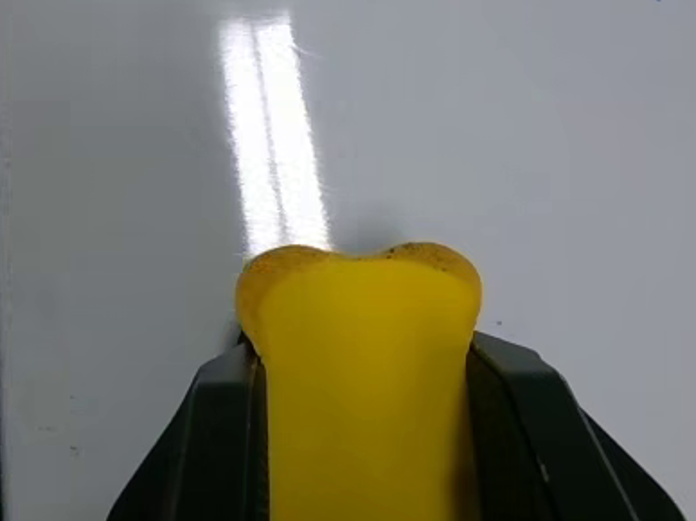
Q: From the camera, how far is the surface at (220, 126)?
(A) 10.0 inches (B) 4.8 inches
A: (B) 4.8 inches
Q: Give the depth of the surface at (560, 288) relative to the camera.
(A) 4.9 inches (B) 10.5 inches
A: (A) 4.9 inches
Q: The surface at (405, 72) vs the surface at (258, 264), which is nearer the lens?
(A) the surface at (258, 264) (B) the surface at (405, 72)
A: (A) the surface at (258, 264)
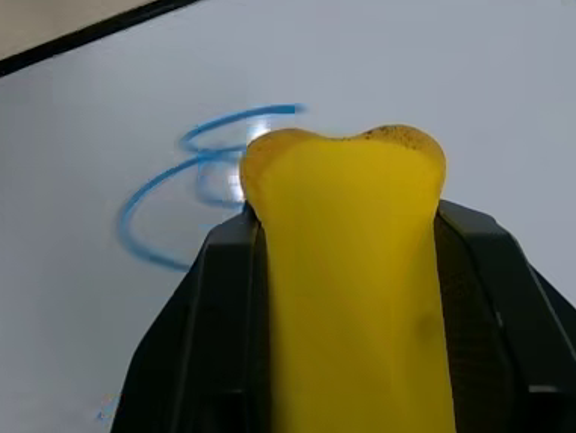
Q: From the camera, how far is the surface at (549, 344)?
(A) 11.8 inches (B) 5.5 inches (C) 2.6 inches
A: (C) 2.6 inches
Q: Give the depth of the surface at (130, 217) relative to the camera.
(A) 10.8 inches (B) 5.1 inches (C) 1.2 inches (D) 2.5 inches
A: (B) 5.1 inches
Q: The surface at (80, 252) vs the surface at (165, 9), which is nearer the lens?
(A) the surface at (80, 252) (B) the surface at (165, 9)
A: (A) the surface at (80, 252)
